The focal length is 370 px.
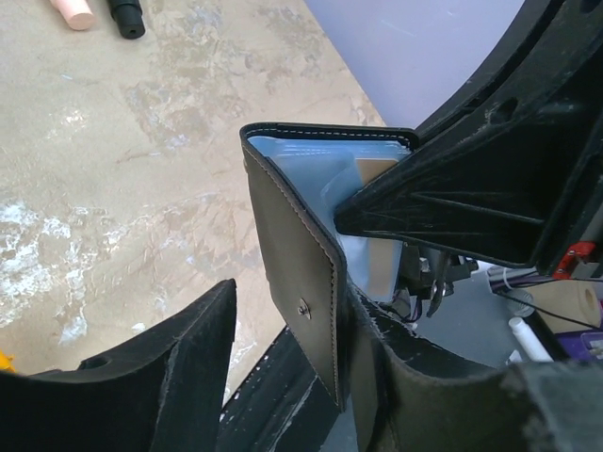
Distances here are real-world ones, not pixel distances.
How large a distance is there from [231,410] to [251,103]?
1.155 ft

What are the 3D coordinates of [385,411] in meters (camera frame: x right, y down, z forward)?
(0.015, 0.036, 0.071)

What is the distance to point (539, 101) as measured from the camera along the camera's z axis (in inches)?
4.11

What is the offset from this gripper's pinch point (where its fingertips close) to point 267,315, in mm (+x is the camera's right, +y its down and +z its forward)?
(-35, 69, 246)

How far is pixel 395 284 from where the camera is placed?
0.193m

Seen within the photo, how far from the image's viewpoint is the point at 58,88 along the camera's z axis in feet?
1.068

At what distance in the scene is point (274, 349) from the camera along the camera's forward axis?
1.264ft

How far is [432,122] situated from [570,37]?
5.3 cm

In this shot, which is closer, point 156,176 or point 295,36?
point 156,176

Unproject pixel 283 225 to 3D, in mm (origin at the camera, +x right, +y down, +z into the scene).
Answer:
(-9, -1, 135)

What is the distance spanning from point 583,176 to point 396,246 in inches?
3.12

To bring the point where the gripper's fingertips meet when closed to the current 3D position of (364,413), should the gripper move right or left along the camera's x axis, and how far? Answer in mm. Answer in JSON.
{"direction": "right", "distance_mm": 23}

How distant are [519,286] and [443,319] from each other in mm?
226

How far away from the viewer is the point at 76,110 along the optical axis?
330mm

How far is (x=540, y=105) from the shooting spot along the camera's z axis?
10.6 centimetres

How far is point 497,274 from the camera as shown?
709 mm

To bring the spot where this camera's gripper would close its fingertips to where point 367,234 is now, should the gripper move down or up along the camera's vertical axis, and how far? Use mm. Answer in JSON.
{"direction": "up", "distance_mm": 22}

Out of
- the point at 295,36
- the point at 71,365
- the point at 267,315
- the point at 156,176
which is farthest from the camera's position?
the point at 295,36

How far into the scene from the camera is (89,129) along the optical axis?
332mm

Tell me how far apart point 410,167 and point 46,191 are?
298 mm

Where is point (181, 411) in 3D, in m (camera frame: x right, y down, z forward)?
(-0.028, 0.041, 0.082)

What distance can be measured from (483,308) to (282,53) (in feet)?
1.826

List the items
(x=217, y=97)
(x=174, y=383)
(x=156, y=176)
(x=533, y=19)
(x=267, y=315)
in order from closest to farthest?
(x=174, y=383), (x=533, y=19), (x=156, y=176), (x=267, y=315), (x=217, y=97)

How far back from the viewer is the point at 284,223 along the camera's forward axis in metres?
0.134

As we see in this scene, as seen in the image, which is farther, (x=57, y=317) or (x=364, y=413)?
(x=57, y=317)

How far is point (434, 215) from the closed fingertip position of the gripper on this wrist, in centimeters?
6.8

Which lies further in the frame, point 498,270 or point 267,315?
point 498,270
